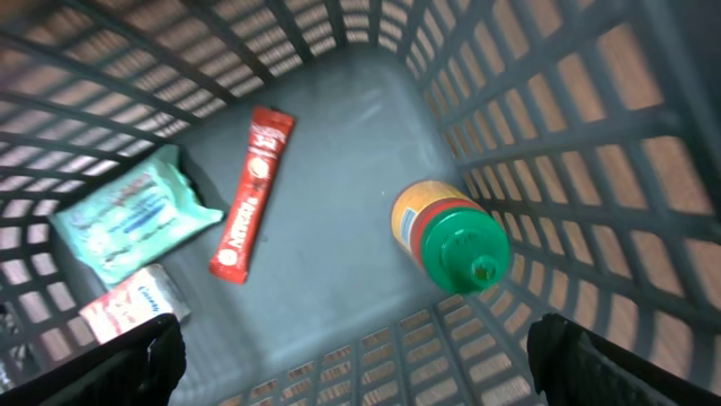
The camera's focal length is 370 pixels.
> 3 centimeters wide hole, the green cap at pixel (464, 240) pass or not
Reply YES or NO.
NO
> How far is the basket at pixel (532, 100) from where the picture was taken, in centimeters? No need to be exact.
around 16 centimeters
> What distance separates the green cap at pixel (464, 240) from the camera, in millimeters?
around 166 millimeters
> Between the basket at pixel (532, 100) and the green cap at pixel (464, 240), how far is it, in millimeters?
around 70 millimeters
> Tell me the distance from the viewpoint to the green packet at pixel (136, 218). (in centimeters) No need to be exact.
around 31 centimeters
